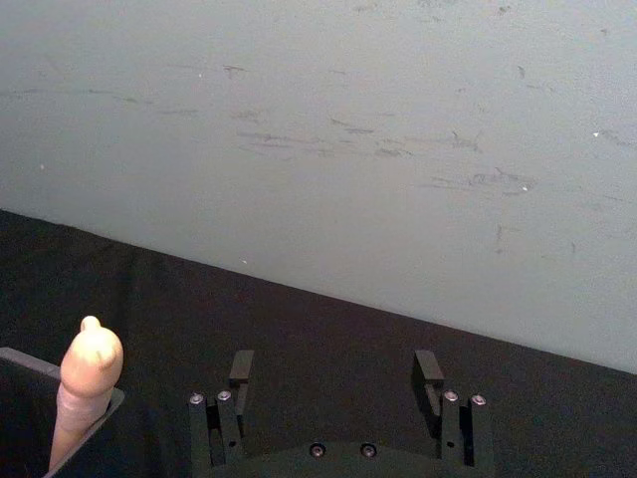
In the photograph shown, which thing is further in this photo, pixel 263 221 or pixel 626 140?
pixel 263 221

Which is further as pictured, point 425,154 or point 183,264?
point 183,264

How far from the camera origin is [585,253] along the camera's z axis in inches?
13.49

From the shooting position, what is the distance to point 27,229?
0.495 meters

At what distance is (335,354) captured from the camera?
0.351 metres

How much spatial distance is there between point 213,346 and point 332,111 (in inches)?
9.32

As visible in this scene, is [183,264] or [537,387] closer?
[537,387]

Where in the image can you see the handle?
(88, 373)

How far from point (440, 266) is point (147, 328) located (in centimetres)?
28.4

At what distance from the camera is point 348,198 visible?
0.388m

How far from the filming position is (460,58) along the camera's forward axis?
30.9 cm

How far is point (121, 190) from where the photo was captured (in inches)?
18.53

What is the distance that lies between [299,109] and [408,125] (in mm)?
102

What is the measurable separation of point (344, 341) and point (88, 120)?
1.234 ft

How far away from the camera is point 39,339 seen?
1.086ft

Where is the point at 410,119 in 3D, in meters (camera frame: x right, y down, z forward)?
(0.082, -0.105, 0.340)

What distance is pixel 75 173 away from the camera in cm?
48.2

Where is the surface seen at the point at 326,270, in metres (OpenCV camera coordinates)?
(0.012, 0.034, 0.430)
